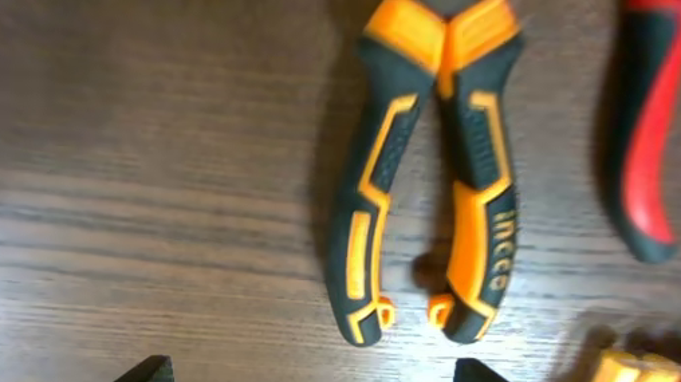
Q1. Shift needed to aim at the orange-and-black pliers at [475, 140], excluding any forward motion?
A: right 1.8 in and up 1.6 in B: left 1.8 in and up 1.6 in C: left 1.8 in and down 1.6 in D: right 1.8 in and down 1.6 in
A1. A

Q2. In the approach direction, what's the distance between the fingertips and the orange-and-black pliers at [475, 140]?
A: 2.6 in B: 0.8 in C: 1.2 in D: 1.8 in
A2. D

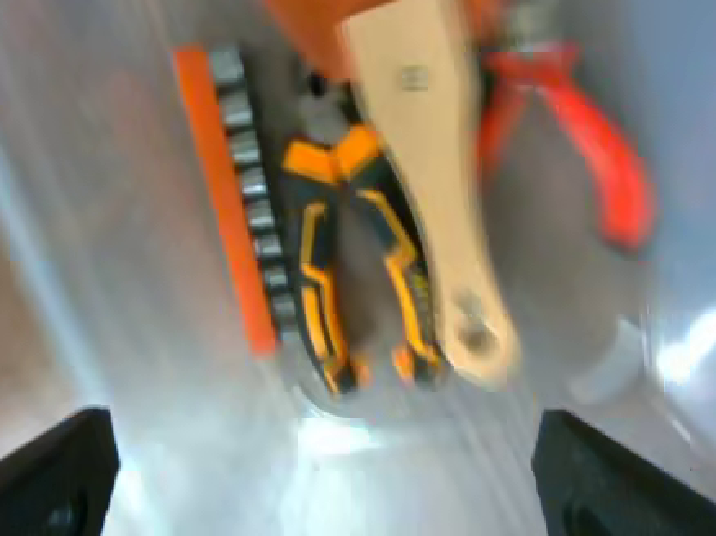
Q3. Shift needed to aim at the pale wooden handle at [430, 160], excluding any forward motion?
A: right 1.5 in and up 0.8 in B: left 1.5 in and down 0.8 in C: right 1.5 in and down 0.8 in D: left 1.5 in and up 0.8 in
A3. A

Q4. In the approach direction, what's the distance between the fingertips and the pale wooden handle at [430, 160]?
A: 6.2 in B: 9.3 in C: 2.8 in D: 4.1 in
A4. D

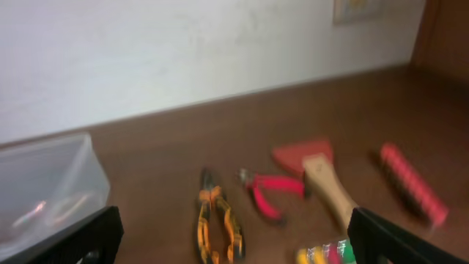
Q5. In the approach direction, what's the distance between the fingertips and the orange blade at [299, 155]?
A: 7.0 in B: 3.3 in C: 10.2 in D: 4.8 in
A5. C

